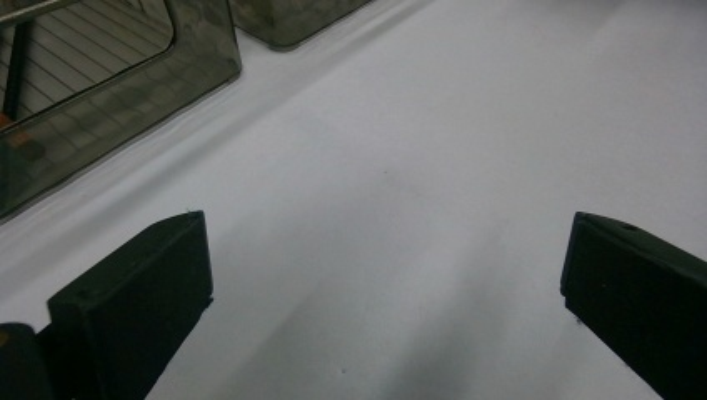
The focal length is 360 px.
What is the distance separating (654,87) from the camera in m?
0.216

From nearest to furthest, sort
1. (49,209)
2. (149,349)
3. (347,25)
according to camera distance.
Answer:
(149,349)
(49,209)
(347,25)

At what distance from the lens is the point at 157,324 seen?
65mm

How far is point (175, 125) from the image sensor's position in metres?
0.174

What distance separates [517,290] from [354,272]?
6.1 cm

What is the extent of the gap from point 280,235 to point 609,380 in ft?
0.404

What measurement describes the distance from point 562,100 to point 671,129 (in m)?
0.057

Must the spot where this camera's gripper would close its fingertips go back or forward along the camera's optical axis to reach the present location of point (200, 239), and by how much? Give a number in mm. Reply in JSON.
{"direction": "back", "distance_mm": 34}

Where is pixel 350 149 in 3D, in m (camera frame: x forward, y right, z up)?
(0.172, -0.001, 0.024)

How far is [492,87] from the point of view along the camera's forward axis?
8.14 inches

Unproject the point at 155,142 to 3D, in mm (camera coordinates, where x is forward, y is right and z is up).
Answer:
(167, -92, 27)

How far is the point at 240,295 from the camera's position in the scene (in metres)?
0.127

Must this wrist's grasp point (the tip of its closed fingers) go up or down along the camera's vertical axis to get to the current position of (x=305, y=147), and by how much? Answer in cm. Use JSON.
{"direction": "up", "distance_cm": 3.2}

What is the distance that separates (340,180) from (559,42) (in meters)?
0.191

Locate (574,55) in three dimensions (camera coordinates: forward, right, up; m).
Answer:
(0.231, 0.142, 0.093)

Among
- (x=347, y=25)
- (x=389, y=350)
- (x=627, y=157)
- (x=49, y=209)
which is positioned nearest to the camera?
(x=389, y=350)

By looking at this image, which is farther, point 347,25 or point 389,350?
point 347,25

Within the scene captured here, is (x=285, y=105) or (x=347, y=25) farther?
(x=347, y=25)

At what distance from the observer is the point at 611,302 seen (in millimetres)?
73

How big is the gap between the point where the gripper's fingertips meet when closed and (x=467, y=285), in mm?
46

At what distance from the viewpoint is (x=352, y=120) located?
183mm

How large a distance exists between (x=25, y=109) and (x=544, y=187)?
9.80 inches

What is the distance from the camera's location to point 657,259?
0.210 ft

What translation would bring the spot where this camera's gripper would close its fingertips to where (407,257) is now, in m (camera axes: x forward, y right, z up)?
(0.026, 0.011, -0.015)

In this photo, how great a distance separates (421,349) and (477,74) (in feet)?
0.536

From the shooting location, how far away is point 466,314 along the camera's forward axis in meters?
0.127

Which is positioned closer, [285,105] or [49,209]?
[49,209]
